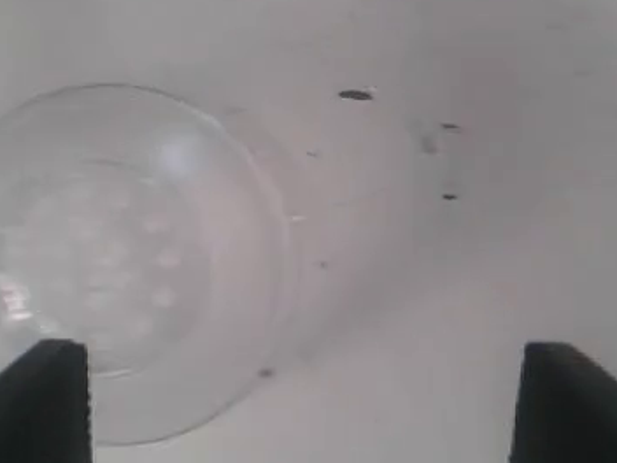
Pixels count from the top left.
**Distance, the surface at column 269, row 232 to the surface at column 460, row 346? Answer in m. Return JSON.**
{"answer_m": 0.061}

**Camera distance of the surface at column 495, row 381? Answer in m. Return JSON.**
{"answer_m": 0.240}

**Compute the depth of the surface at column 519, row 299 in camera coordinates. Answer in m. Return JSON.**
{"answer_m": 0.241}

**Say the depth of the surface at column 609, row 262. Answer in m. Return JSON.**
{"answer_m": 0.244}

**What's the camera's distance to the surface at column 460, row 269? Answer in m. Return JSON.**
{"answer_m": 0.239}

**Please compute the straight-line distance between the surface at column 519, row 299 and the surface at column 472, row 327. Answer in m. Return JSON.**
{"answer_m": 0.015}

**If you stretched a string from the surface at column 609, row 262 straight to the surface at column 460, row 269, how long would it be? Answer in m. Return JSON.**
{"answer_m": 0.042}

